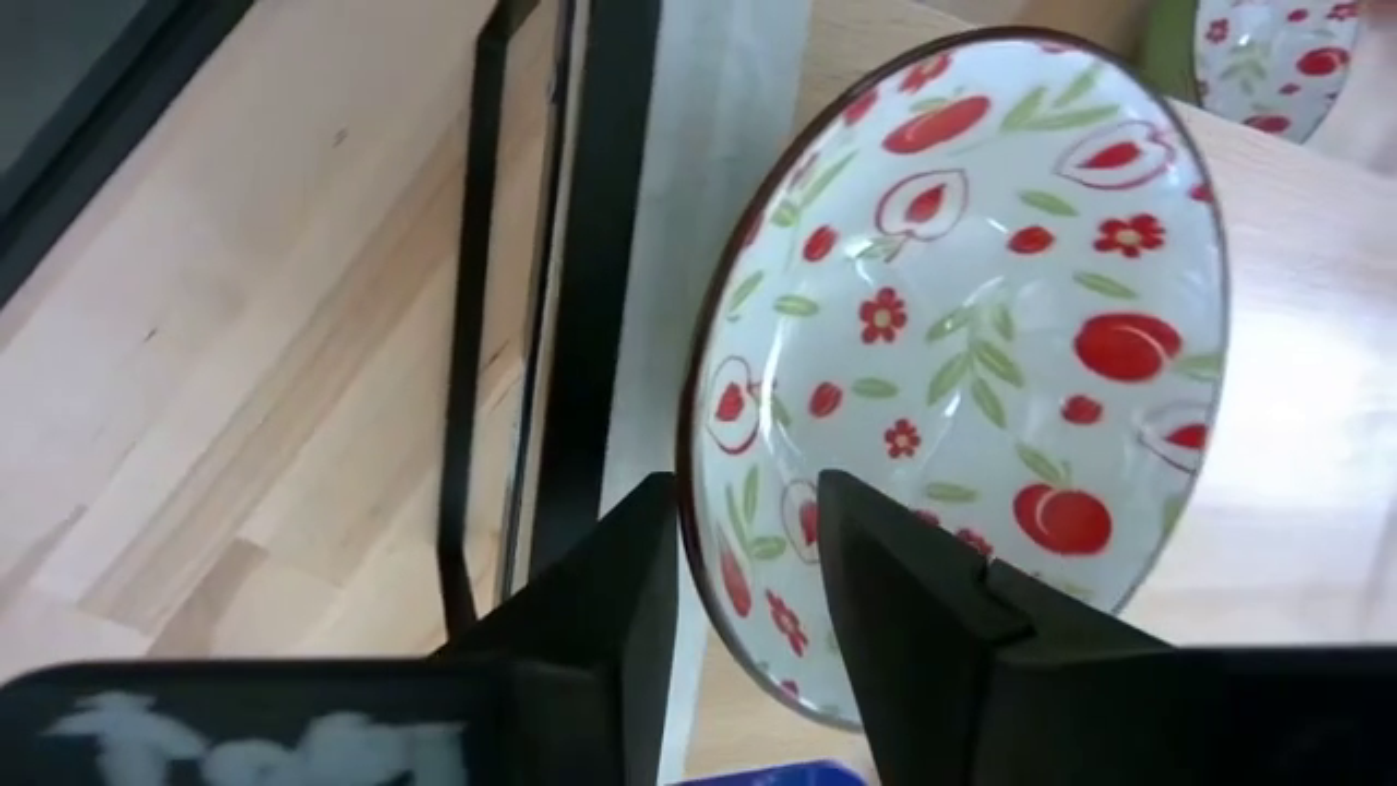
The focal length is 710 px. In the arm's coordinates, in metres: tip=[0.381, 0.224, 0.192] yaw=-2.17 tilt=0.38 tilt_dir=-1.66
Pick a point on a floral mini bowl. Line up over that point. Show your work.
Floral mini bowl: at (959, 348)
Going straight down, the gripper lands at: (666, 439)
Offset right in the picture ≈ 0.057 m
Offset up in the picture ≈ 0.022 m
Picture right, in the arm's axes = (cos(yaw), sin(yaw)) = (cos(-2.17), sin(-2.17)) = (-0.564, -0.826)
Picture up, in the arm's axes = (-sin(yaw), cos(yaw)) = (0.826, -0.564)
Move = offset right * picture right + offset up * picture up = 0.057 * (-0.564, -0.826) + 0.022 * (0.826, -0.564) = (-0.014, -0.059) m
New position = tip + move = (0.381, 0.224) + (-0.014, -0.059) = (0.367, 0.165) m
Length of the move = sqrt((-0.014)^2 + (-0.059)^2) = 0.061 m
Lined up already (within 0.02 m)? 0.061 >= 0.02, so no
